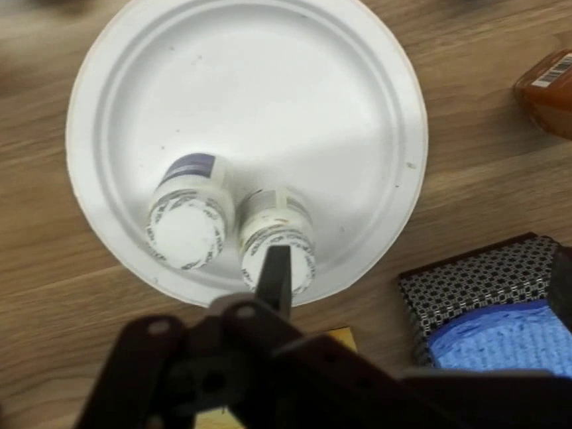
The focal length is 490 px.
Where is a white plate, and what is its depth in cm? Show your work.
Pixel: (247, 67)
Edges: (66, 137), (426, 130)
Size in pixels = √((426 - 66)² + (137 - 130)²) = 360 px
Real size ≈ 21.8 cm
Depth = focal length · real size / size in pixels = 490 · 21.8 / 360 = 29.7 cm
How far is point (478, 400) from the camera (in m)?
0.089
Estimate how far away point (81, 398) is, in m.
0.363
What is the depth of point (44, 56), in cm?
28.7
